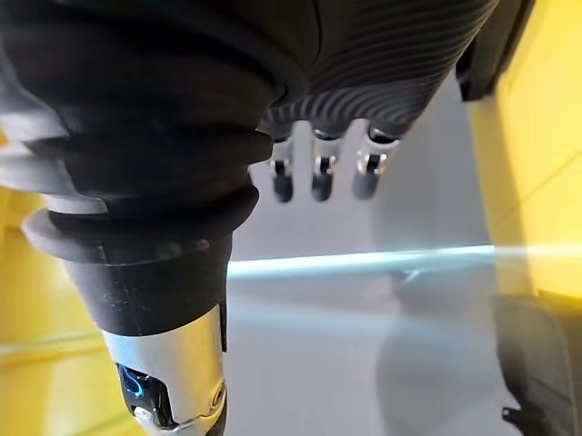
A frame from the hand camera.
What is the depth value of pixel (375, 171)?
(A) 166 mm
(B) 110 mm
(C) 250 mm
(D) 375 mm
A
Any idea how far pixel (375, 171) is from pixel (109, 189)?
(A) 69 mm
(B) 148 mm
B
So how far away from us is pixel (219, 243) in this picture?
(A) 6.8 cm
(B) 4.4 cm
A
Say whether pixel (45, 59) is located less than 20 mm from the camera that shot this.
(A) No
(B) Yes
A
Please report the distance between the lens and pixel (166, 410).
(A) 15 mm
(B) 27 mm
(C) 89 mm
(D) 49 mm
C
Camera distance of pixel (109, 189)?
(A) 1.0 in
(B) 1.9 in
B
